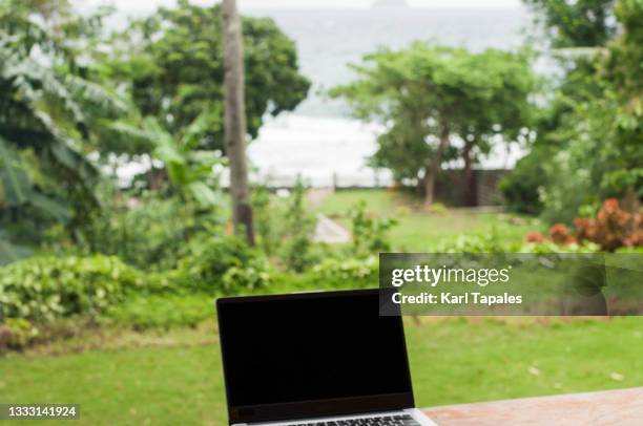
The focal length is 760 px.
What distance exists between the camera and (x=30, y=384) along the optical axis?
307 centimetres

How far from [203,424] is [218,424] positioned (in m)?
0.05

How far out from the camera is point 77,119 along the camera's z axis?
4469 millimetres

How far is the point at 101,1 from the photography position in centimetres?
601

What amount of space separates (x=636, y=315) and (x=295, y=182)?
2288 millimetres

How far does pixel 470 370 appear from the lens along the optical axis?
3.26 meters

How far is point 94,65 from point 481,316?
358cm

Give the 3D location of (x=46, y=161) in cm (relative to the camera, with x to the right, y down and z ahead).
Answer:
(-173, -33, 476)

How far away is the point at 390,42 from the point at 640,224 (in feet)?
10.4

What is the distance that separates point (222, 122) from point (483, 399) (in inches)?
162

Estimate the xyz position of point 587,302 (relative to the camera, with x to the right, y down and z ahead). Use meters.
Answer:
(1.25, 0.42, 3.56)

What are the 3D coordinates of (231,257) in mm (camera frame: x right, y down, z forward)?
(-504, 251, 4242)

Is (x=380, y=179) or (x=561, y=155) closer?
(x=561, y=155)

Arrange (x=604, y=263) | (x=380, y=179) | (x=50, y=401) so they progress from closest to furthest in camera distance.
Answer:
(x=604, y=263)
(x=50, y=401)
(x=380, y=179)

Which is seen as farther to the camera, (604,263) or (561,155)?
(561,155)

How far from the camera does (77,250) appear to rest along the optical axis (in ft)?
15.3

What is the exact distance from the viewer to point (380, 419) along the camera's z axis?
3.51 ft

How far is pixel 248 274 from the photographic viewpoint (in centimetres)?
422

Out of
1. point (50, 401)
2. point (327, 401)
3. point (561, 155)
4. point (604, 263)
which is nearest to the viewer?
point (327, 401)

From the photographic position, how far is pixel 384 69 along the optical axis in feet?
22.5

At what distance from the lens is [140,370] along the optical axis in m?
3.24

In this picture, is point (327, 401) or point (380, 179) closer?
point (327, 401)

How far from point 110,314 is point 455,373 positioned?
1.72 meters
